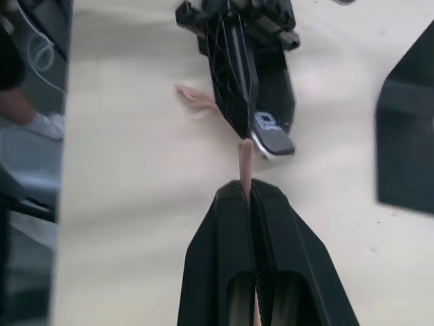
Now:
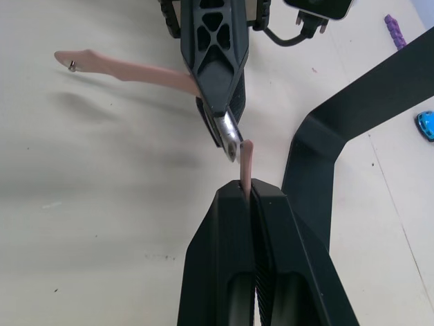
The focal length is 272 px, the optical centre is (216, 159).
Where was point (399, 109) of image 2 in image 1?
out of view
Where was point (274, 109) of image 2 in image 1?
[346, 86]
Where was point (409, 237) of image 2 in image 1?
out of view
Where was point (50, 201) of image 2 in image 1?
[172, 213]
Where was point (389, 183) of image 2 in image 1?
out of view
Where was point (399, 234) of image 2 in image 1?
out of view
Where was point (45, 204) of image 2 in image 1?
[169, 216]
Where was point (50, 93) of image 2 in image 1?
[151, 131]
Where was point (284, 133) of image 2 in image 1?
[363, 105]
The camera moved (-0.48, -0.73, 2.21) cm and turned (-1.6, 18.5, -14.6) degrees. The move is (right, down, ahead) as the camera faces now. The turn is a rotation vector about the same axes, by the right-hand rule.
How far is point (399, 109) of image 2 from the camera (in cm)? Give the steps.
Same point in image 1: out of view, so can't triangulate
Depth by eye ≈ 23.1 cm
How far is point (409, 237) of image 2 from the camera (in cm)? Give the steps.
Same point in image 1: out of view, so can't triangulate
Depth by eye ≈ 30.3 cm
